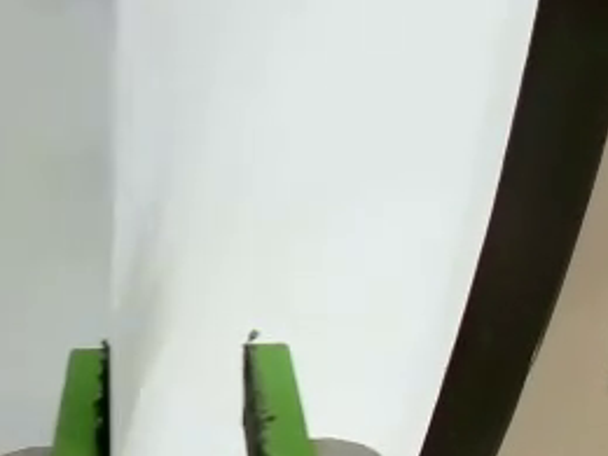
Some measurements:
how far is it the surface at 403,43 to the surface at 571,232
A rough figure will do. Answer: Roughly 10 centimetres.
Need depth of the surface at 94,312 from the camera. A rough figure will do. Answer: Roughly 22 centimetres.
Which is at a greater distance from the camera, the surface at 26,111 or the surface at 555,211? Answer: The surface at 555,211.
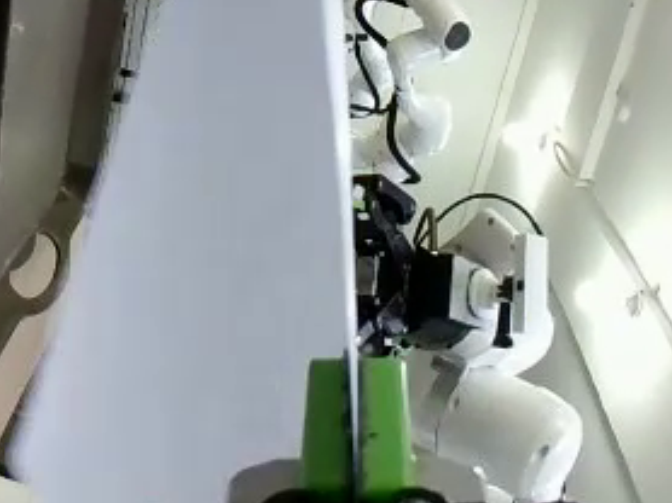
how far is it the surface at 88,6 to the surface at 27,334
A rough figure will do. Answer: Roughly 29 centimetres.
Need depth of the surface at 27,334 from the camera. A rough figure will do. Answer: Roughly 74 centimetres.
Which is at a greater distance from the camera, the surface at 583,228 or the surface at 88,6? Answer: The surface at 583,228.
